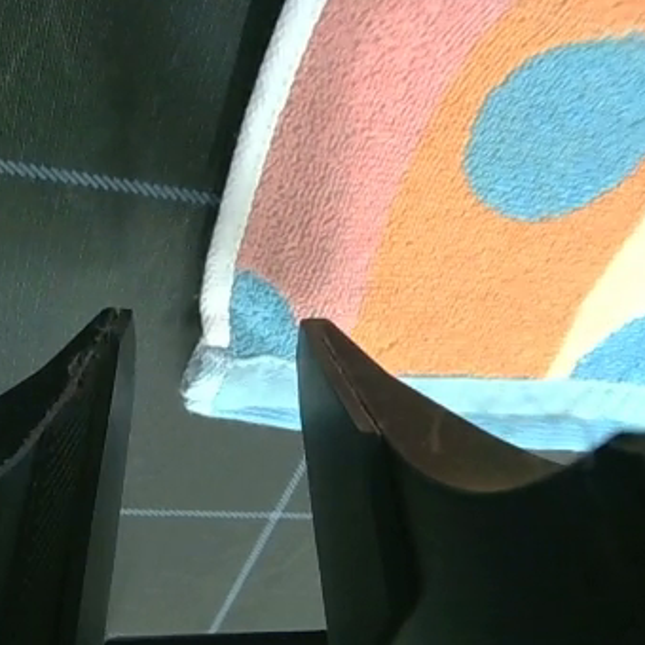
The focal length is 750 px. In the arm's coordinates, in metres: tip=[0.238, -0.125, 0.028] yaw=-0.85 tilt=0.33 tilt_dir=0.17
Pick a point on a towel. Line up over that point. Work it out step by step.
Towel: pixel (535, 156)
Where the gripper would land: (206, 299)
Gap right in the picture ≈ 0.070 m
Gap up in the picture ≈ 0.028 m
Picture right, in the arm's axes = (cos(yaw), sin(yaw)) = (cos(-0.85), sin(-0.85)) = (0.660, -0.751)
Picture up, in the arm's axes = (-sin(yaw), cos(yaw)) = (0.751, 0.660)
Move = gap right · picture right + gap up · picture up = 0.070 · (0.660, -0.751) + 0.028 · (0.751, 0.660) = (0.067, -0.034) m
Goal = tip + move = (0.238, -0.125) + (0.067, -0.034) = (0.305, -0.159) m
Length of the move = √(0.067² + (-0.034)²) = 0.075 m
Lined up to begin with (within 0.02 m)? 0.075 ≥ 0.02, so no
